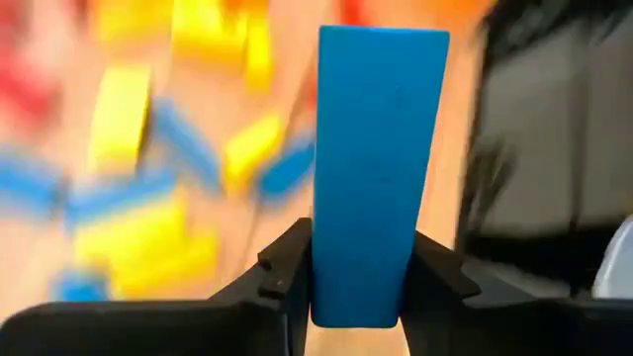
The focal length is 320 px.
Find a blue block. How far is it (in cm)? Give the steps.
Pixel: (374, 169)
Endpoints: (314, 175), (424, 180)
Span in pixels = √((424 − 314)² + (180 − 175)²) = 110 px
Physical span ≈ 2.6 cm
Distance = focal length × physical span / span in pixels = 320 × 2.6 / 110 = 7.6 cm
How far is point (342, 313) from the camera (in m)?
0.09
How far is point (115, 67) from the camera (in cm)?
26.7
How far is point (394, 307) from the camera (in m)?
0.09
